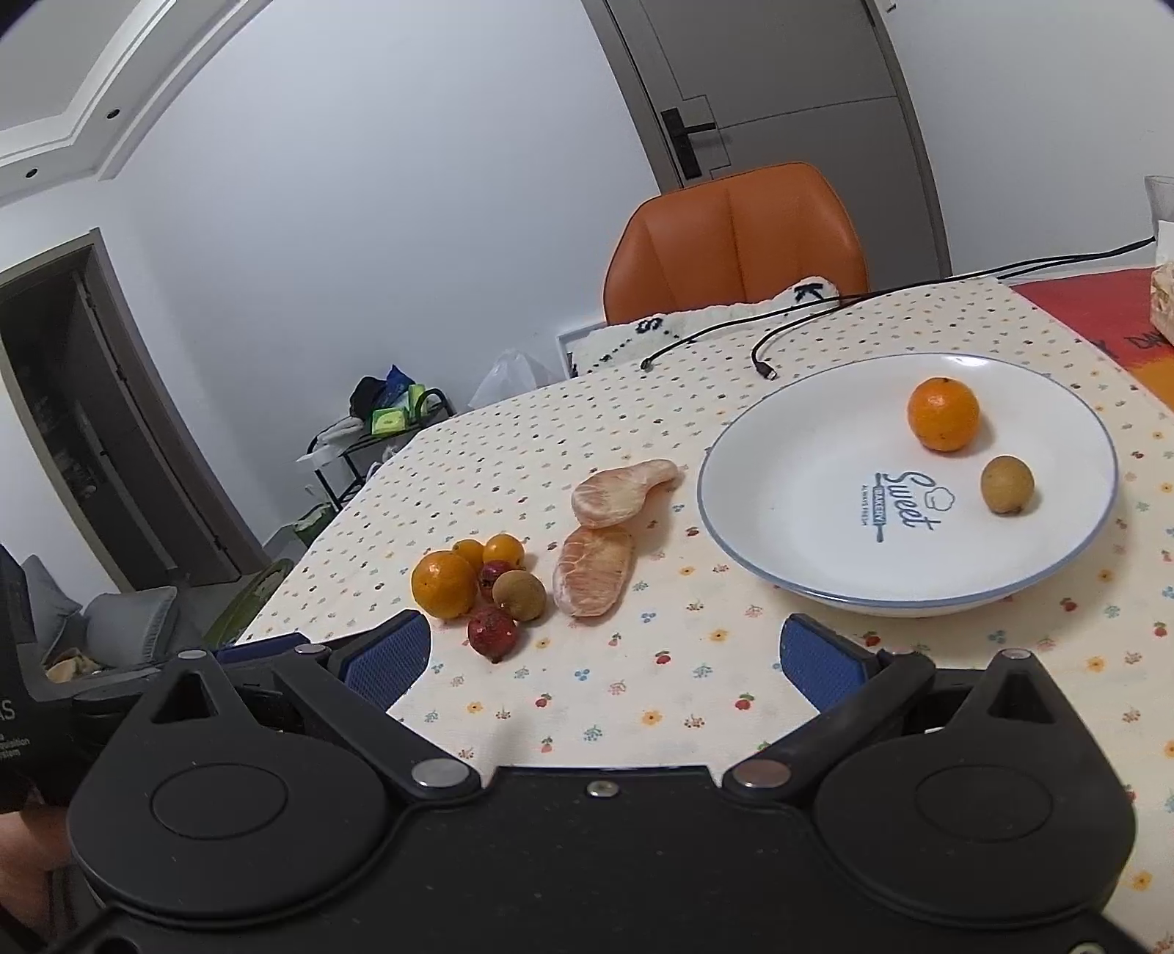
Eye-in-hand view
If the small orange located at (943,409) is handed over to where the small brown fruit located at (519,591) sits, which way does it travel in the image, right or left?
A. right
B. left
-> B.
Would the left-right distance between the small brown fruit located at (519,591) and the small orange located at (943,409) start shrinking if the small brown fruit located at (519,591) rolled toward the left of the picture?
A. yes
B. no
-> B.
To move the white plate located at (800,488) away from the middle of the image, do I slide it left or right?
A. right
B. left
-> A.
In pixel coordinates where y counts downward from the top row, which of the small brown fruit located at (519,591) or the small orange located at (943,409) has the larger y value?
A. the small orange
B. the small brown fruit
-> B.
